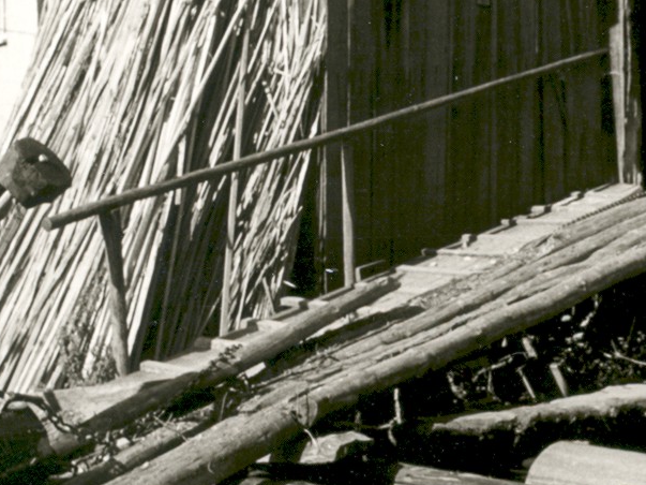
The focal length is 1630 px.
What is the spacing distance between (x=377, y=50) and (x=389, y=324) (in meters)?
2.77

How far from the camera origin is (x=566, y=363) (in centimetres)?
1032

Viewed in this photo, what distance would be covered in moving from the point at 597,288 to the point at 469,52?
310 cm

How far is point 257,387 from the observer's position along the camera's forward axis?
8.79 m

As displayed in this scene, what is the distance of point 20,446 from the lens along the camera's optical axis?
25.1 feet

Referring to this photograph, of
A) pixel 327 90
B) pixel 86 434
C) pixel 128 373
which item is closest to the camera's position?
pixel 86 434

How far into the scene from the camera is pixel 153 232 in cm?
1051

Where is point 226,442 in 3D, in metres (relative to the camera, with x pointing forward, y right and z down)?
(7.70, -0.44, 0.93)

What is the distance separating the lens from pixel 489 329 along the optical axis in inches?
356

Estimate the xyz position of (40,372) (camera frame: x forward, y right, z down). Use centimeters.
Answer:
(1023, -172, 79)

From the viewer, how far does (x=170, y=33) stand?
36.8 ft

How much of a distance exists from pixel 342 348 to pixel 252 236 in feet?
6.24

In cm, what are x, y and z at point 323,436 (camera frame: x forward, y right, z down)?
(824, 0, 97)

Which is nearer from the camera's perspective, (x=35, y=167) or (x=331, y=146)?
(x=35, y=167)

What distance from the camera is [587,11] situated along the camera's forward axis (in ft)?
42.3

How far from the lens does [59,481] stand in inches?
310

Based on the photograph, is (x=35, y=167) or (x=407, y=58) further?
(x=407, y=58)

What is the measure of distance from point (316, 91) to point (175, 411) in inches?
138

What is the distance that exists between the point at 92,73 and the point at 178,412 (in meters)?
3.75

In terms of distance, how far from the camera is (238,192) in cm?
1116

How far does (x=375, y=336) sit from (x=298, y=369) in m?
0.59

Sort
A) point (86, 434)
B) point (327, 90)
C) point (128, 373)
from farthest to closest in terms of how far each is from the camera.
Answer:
1. point (327, 90)
2. point (128, 373)
3. point (86, 434)
